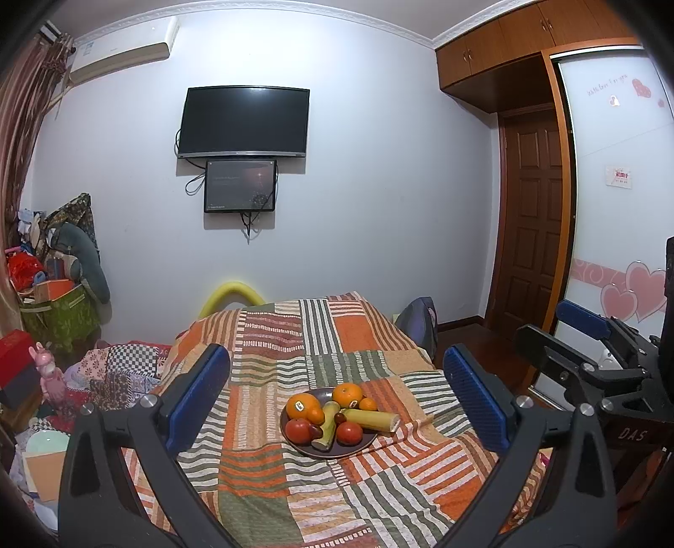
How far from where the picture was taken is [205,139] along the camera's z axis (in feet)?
3.75

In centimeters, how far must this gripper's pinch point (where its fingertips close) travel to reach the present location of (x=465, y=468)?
40.8

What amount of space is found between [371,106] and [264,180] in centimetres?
89.3

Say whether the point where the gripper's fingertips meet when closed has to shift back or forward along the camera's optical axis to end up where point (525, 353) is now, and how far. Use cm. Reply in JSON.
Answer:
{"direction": "back", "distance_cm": 2.6}

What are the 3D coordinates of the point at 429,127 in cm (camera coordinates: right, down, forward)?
(68.7, -109.1, 165.1)

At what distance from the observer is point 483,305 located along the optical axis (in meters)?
2.21

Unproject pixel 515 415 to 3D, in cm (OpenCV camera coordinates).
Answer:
(5.9, 4.8, 6.1)

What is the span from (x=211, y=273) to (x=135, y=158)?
88.0cm

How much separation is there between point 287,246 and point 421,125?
4.327 ft

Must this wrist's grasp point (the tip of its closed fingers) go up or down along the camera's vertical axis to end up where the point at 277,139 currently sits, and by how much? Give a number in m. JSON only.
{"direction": "up", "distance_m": 0.773}

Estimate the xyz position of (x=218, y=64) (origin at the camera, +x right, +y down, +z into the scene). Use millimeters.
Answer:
(-743, -1281, 1086)

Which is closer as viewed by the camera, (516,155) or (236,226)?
(236,226)

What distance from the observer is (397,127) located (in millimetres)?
1574

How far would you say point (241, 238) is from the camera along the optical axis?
1417mm

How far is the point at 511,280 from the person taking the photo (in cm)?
188.9

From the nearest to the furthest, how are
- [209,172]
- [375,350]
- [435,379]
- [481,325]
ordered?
[435,379], [375,350], [209,172], [481,325]

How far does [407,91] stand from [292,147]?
3.351 feet

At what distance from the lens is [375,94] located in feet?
4.80

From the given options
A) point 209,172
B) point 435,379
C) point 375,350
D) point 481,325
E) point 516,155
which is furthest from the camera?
point 481,325

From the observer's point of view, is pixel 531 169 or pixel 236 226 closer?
pixel 236 226

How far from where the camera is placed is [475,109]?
5.790 feet

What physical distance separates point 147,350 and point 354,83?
187.7 centimetres

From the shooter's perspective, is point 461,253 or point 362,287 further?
point 461,253

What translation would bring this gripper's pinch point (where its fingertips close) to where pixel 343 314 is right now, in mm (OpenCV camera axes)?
(18, 112, 759)

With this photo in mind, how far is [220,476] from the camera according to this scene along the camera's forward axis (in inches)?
10.89

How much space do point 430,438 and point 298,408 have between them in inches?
10.32

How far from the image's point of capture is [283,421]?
0.44m
